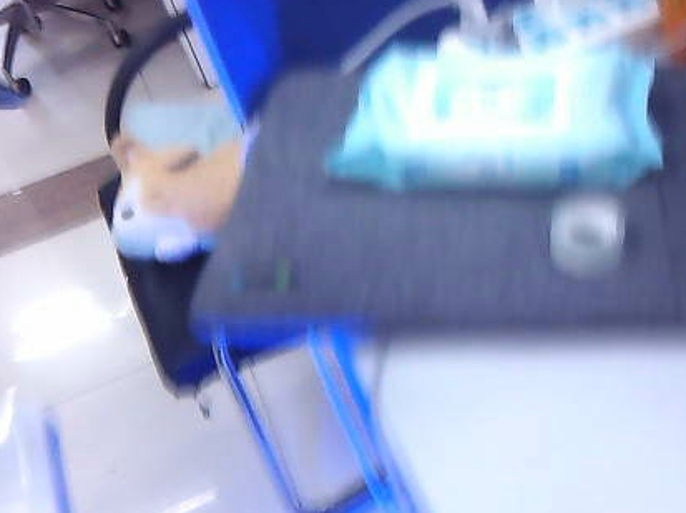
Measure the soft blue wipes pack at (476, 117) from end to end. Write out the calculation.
Physical size ≈ 21.6 cm
Edge pixels: (352, 117), (648, 117)
Apparent size = 648 - 352 = 296 px
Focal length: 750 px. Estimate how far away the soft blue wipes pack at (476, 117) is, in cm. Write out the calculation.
Depth = focal length × physical size / apparent size = 750 × 21.6 / 296 = 54.7 cm
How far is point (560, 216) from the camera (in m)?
0.488
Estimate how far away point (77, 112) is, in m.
2.466
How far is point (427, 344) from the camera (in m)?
0.486
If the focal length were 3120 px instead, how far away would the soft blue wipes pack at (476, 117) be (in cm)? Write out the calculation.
Depth = focal length × physical size / apparent size = 3120 × 21.6 / 296 = 227.7 cm
